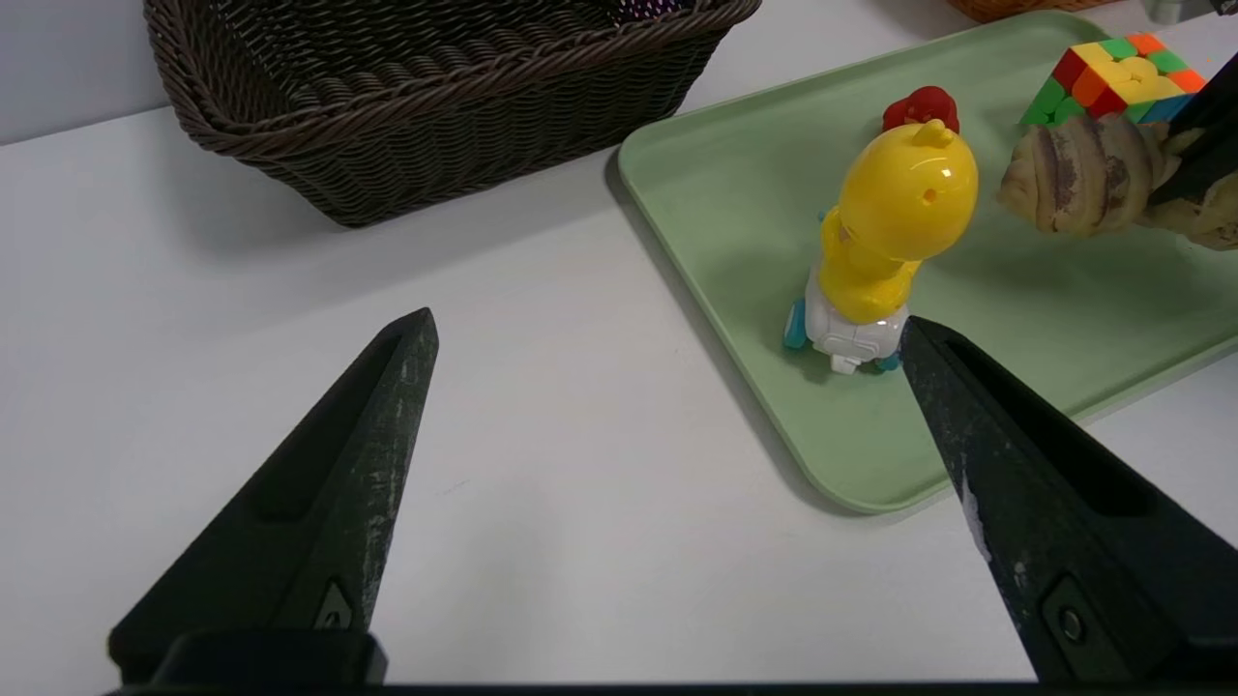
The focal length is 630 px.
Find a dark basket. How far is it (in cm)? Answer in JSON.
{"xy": [426, 88], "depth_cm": 27.9}
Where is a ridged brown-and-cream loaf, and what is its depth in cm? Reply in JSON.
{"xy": [1083, 174], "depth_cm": 29.3}
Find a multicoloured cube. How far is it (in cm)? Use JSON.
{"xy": [1112, 72], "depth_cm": 35.0}
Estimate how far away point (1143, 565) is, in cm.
6.7
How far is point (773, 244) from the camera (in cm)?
35.6
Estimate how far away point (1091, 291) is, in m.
0.34
